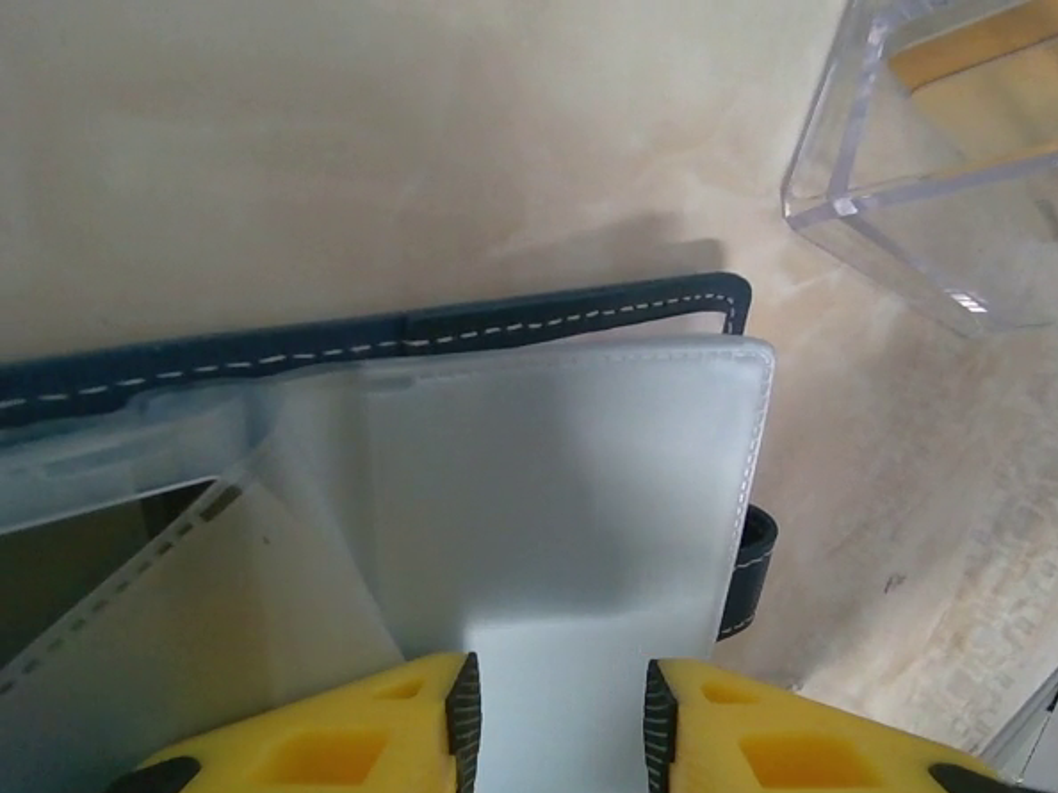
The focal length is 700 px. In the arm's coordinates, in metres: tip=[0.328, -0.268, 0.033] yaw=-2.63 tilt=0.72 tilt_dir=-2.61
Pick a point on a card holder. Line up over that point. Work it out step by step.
Card holder: at (570, 483)
Spot straight below the gripper: (534, 664)
Gap right in the image ≈ 0.004 m
Gap up in the image ≈ 0.028 m
Image right, in the arm's axes = (cos(yaw), sin(yaw)) = (cos(-2.63), sin(-2.63)) = (-0.872, -0.490)
Image up, in the arm's axes = (-sin(yaw), cos(yaw)) = (0.490, -0.872)
Move = gap right × image right + gap up × image up = 0.004 × (-0.872, -0.490) + 0.028 × (0.490, -0.872) = (0.010, -0.026) m
Goal = tip + move = (0.328, -0.268) + (0.010, -0.026) = (0.338, -0.294) m
Distance to move = √(0.010² + (-0.026)²) = 0.028 m
Lined up already (within 0.02 m)? 0.028 ≥ 0.02, so no
